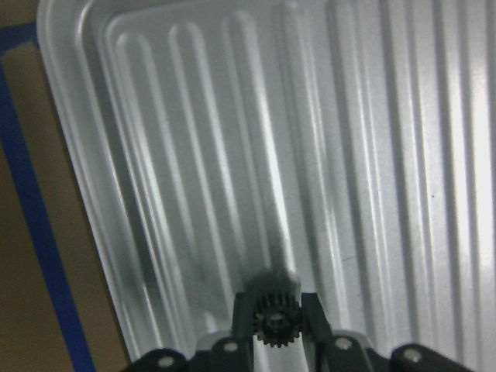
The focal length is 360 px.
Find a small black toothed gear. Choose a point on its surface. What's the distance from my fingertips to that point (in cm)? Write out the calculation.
Where the fingertips would meet: pixel (276, 316), depth ≈ 16.0 cm
Small black toothed gear: pixel (277, 310), depth ≈ 14.9 cm
Forward = object depth - fingertip depth = 14.9 - 16.0 = -1.1 cm
Right of the fingertips ≈ 0.0 cm
Down from the fingertips ≈ -0.7 cm
Total distance = √(forward² + right² + down²) = √((-1.1)² + 0.0² + (-0.7)²) = 1.3 cm
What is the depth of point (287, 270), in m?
0.16
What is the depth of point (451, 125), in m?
0.14
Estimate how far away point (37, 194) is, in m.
0.15
